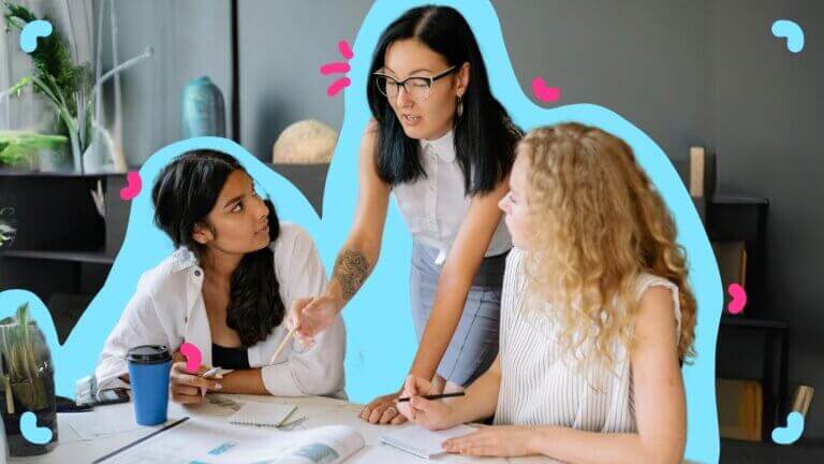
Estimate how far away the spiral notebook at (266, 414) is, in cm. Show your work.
Opposite edges: (233, 413), (291, 415)
Real span ≈ 11.9 cm
Span in the image = √((291 - 233)² + (415 - 413)²) = 58 px
Focal length ≈ 790 px
Depth = focal length × real span / span in the image = 790 × 11.9 / 58 = 162.1 cm
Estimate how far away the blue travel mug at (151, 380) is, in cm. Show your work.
Opposite edges: (149, 345), (149, 426)
Real span ≈ 16.2 cm
Span in the image = 426 - 345 = 81 px
Depth = focal length × real span / span in the image = 790 × 16.2 / 81 = 158.0 cm
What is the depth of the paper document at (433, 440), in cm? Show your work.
Opposite edges: (386, 431), (474, 430)
Real span ≈ 16.4 cm
Span in the image = √((474 - 386)² + (431 - 430)²) = 88 px
Depth = focal length × real span / span in the image = 790 × 16.4 / 88 = 147.2 cm
